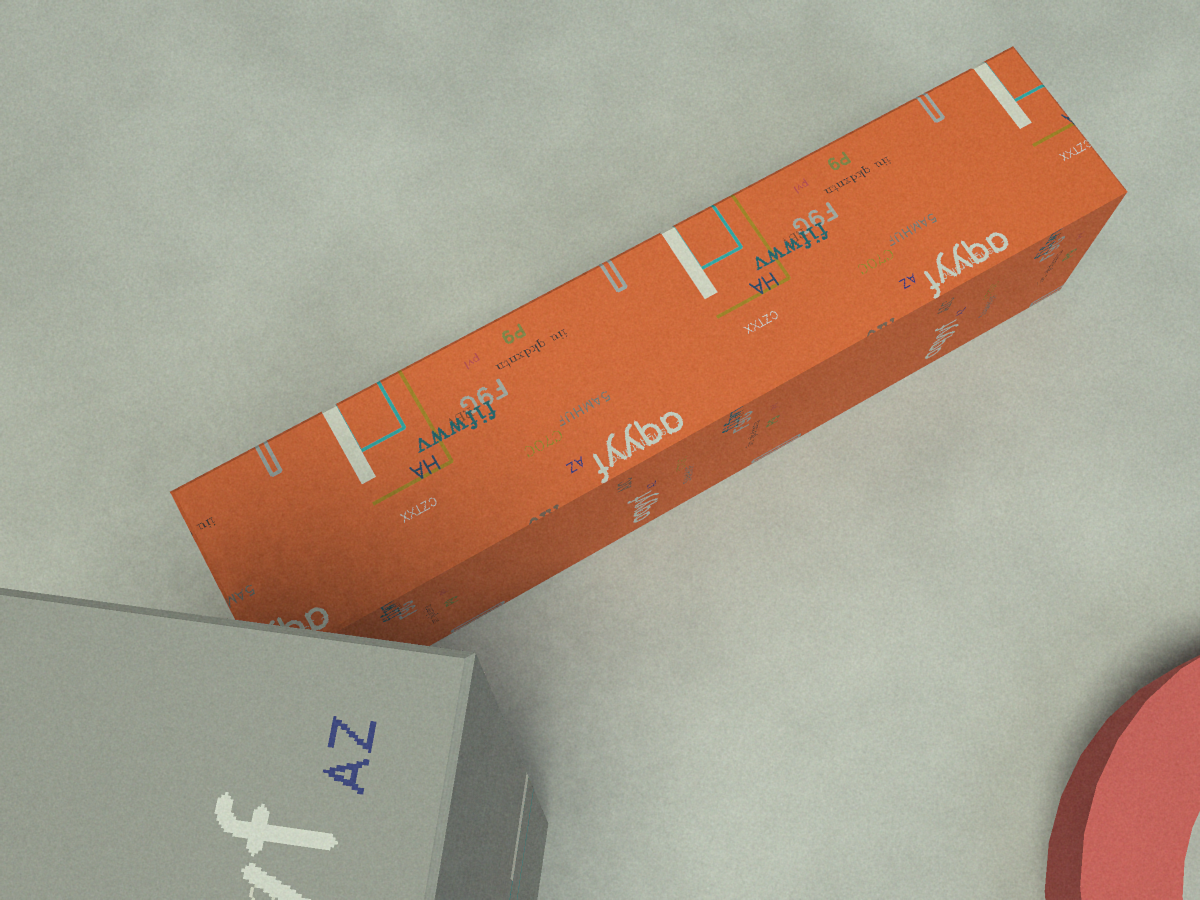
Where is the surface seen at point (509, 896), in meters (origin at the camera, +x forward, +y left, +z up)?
(0.219, 0.013, -0.066)

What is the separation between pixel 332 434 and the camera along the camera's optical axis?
28.5 centimetres

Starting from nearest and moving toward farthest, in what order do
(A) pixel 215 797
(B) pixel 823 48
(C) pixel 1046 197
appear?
(A) pixel 215 797 < (C) pixel 1046 197 < (B) pixel 823 48

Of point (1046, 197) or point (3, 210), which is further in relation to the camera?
point (3, 210)

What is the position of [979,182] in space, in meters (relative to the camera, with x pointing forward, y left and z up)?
(0.302, -0.078, 0.055)

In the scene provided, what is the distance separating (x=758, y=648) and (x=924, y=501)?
5.1 cm

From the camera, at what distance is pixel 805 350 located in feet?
0.95

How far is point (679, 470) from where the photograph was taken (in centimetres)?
30.4

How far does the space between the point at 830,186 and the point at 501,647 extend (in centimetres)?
12.0

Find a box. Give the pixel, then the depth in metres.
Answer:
[658,369], 0.289 metres

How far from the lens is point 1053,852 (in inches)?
11.92

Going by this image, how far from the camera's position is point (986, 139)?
1.003 ft

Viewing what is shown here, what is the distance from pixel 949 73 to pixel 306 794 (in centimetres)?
29.2

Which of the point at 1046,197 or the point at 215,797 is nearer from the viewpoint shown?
the point at 215,797

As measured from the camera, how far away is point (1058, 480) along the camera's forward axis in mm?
333

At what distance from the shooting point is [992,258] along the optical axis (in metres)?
0.30

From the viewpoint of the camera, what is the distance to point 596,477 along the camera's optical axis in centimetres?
28.2

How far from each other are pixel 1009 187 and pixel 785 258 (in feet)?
0.16
